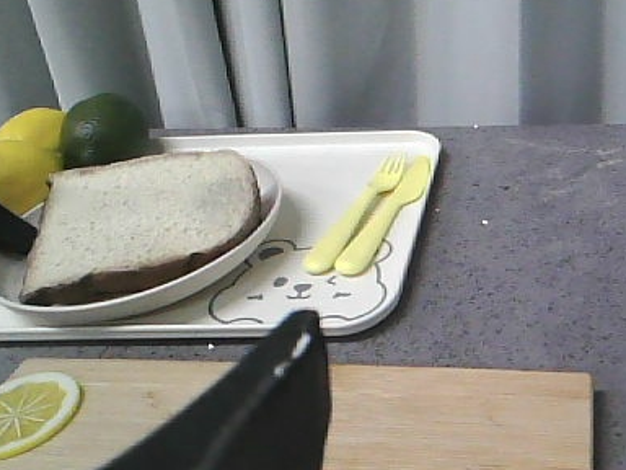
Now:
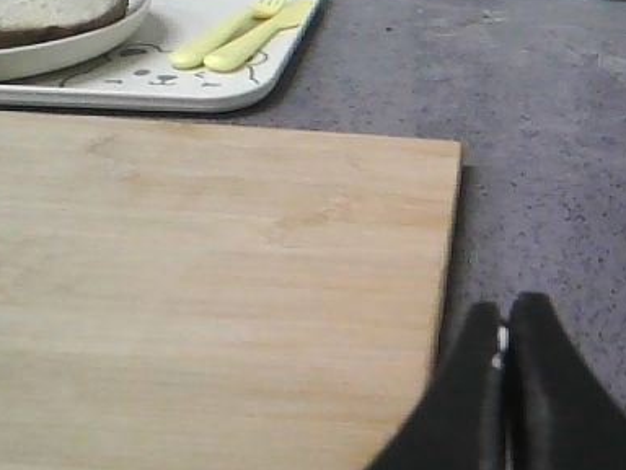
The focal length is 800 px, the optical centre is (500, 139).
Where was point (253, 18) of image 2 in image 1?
[377, 195]
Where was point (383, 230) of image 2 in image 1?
out of view
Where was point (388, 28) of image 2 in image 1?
[506, 187]
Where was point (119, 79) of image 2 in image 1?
[261, 293]
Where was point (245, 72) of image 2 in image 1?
[372, 273]
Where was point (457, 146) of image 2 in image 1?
[587, 379]
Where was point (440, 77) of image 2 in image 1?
[562, 256]
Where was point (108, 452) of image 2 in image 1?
out of view
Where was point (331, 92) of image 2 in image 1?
[458, 287]
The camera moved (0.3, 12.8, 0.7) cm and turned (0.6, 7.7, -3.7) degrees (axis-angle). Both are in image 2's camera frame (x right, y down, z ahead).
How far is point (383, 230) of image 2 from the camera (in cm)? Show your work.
Match in image 1: out of view, so can't triangulate
Depth by eye: about 33.3 cm
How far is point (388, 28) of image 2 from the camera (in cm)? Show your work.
Match in image 1: (506, 187)
Lens distortion: small
With the camera's turn undone = (506, 187) rotated by (-0.6, -7.7, 3.7) degrees = (395, 193)
Parallax in y = 193 - 28 = 165 px
Pixels from centre = 193 - 139 = 54 px
Depth = (focal length * move down - pixels from centre * move ahead) / parallax = (800 * 12.8 - 54 * 0.7) / 165 = (10240 - 37.8) / 165 = 10202.2 / 165 = 61.8 cm
